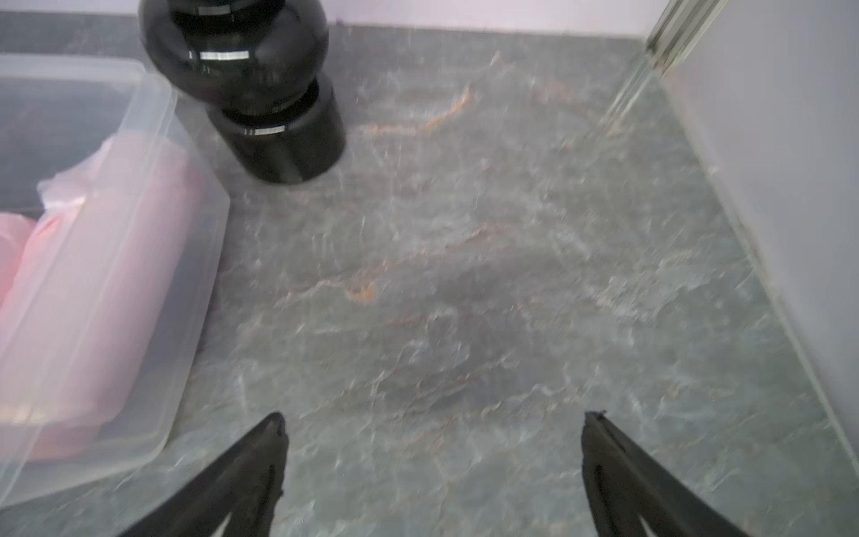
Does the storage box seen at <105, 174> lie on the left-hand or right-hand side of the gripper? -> left
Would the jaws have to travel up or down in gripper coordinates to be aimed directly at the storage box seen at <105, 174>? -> It's up.
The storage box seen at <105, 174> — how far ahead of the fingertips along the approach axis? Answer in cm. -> 7.3 centimeters or so.
